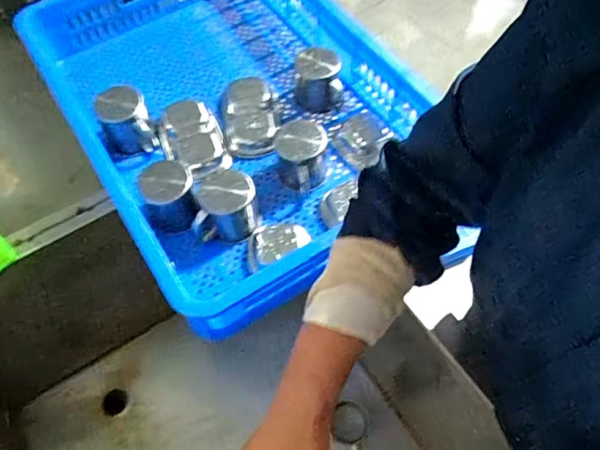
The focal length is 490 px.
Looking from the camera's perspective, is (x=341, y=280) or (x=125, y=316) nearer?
(x=341, y=280)

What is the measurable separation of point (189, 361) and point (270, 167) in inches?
18.63

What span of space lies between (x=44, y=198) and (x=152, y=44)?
505 millimetres

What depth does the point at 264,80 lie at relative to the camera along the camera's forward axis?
2.540 ft

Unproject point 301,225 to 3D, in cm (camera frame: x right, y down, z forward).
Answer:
(0.2, 0.0, 65.0)

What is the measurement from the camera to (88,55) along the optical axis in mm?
793

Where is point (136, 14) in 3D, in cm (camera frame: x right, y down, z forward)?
(-27.5, -35.4, 82.6)

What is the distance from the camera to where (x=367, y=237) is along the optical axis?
1.316 ft

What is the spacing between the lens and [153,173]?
0.600m

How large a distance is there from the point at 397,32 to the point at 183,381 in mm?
1485

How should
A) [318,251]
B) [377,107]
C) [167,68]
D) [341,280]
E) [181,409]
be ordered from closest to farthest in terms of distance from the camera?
[341,280] < [318,251] < [377,107] < [167,68] < [181,409]

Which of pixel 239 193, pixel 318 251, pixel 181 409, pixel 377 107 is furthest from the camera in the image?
pixel 181 409

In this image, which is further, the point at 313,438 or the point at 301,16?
the point at 301,16

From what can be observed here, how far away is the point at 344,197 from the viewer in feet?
2.112

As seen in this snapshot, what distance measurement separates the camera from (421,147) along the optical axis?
1.333 ft

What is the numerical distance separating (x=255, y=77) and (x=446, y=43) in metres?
1.379

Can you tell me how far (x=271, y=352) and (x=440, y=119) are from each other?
0.703m

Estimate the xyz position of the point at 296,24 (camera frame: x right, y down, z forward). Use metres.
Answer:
(-0.005, -0.332, 0.815)

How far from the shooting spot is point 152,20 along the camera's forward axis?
843 mm

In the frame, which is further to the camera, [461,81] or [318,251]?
[318,251]

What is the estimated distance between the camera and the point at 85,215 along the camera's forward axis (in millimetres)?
670

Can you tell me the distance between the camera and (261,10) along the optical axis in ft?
2.814

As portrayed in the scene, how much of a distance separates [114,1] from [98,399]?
0.698 meters
